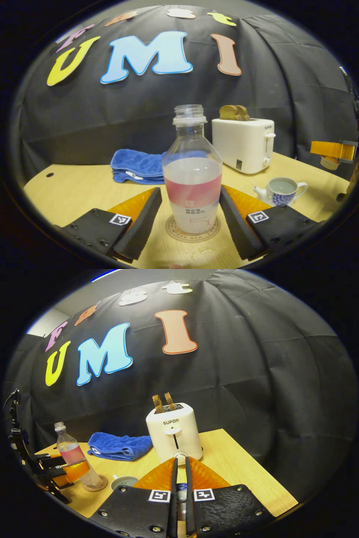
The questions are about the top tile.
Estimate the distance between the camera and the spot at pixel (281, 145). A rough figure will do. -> 42 cm.
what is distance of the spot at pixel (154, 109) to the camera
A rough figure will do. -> 40 cm.
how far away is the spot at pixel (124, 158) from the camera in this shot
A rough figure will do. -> 38 cm.
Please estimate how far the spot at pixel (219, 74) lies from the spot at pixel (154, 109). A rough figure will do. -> 31 cm.
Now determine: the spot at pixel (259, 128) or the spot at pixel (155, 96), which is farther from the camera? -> The spot at pixel (155, 96).
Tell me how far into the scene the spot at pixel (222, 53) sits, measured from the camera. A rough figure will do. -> 40 cm.
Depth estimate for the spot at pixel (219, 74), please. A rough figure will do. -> 41 cm.
